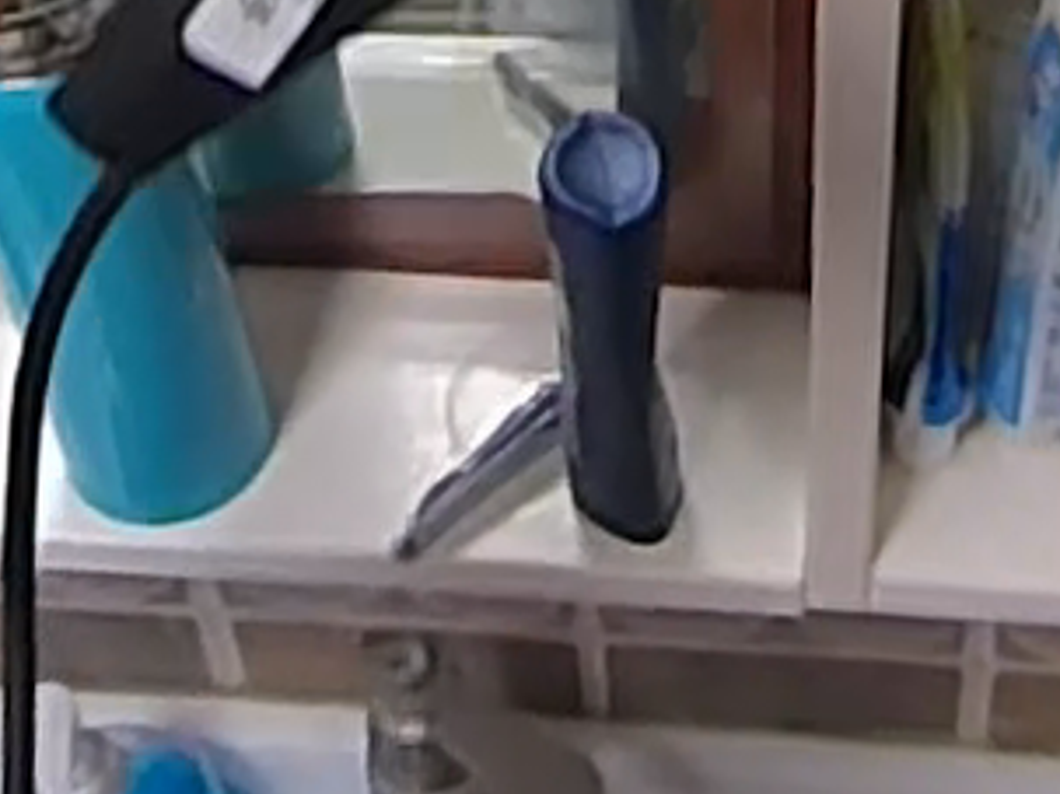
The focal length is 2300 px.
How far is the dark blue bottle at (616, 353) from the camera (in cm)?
60.8
